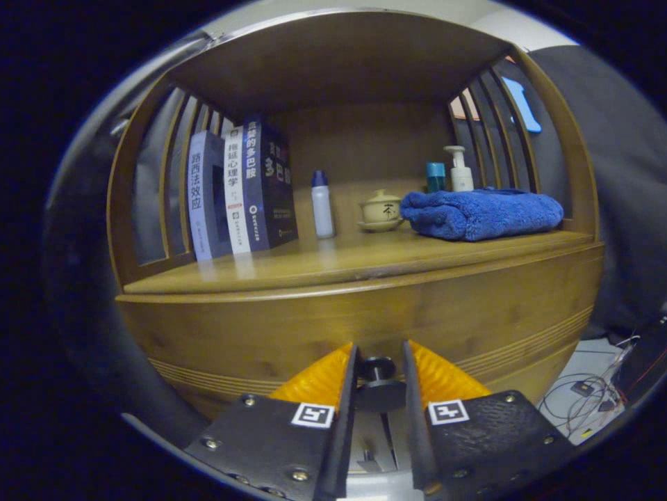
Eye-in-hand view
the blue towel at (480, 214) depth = 17.5 cm.
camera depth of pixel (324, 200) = 45.1 cm.
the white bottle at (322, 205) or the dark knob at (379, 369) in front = The dark knob.
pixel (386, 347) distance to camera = 14.0 cm.
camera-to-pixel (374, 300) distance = 13.5 cm.
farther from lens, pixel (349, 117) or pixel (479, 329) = Pixel (349, 117).
